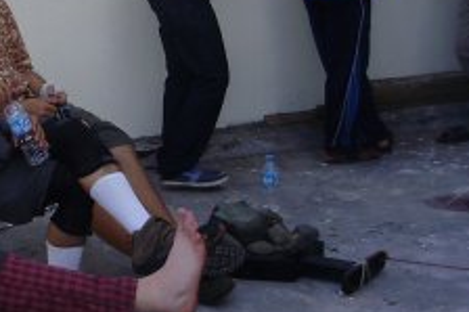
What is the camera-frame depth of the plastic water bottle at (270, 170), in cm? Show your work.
Edge pixels: (269, 153), (269, 190)
Physical size across the line of sight ≈ 16.5 cm
Size in pixels = 190 − 153 = 37 px
Focal length ≈ 1440 px
Depth = focal length × physical size ÷ size in pixels = 1440 × 16.5 ÷ 37 = 642.2 cm
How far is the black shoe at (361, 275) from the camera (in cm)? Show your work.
Edge pixels: (341, 289), (387, 252)
Physical size across the line of sight ≈ 20.5 cm
Size in pixels = √((387 − 341)² + (289 − 252)²) = 59 px
Depth = focal length × physical size ÷ size in pixels = 1440 × 20.5 ÷ 59 = 500.3 cm
